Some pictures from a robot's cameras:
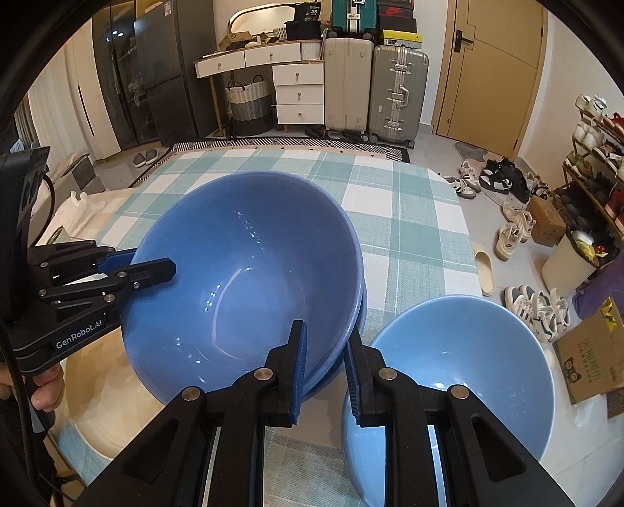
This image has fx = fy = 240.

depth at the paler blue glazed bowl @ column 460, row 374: 189 millimeters
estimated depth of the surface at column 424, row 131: 1918 millimeters
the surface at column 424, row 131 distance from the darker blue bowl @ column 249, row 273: 2437 millimeters
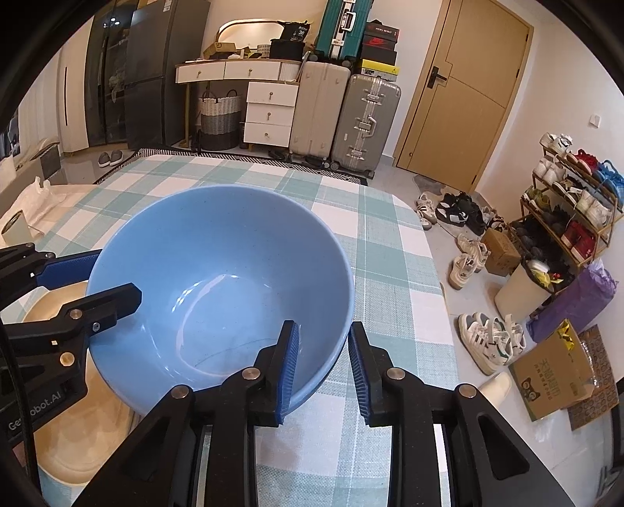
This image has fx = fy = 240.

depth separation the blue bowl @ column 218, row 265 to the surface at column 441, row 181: 2045 millimeters
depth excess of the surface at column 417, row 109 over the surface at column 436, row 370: 1519 millimeters
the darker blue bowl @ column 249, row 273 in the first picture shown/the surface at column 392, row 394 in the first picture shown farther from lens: the darker blue bowl @ column 249, row 273 in the first picture shown
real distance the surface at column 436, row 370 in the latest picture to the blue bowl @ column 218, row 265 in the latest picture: 264 millimeters
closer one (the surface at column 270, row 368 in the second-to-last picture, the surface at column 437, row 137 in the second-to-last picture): the surface at column 270, row 368 in the second-to-last picture
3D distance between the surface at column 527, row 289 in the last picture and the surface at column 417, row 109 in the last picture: 1848 millimeters
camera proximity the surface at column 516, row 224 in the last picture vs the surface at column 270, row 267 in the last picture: the surface at column 270, row 267 in the last picture
